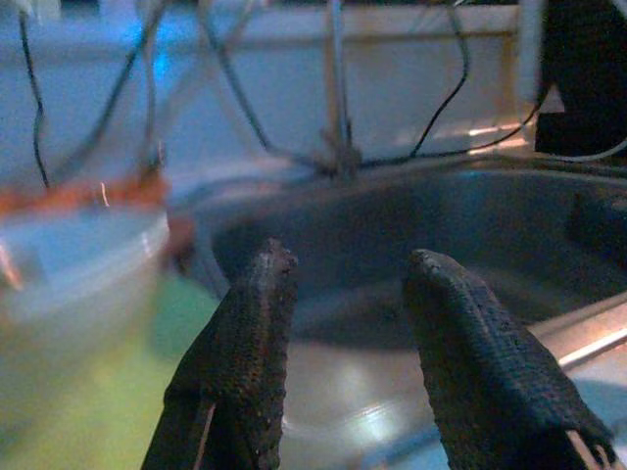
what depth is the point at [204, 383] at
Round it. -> 6 cm
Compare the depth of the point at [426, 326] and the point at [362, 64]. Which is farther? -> the point at [362, 64]
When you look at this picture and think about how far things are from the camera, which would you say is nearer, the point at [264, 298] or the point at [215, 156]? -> the point at [264, 298]
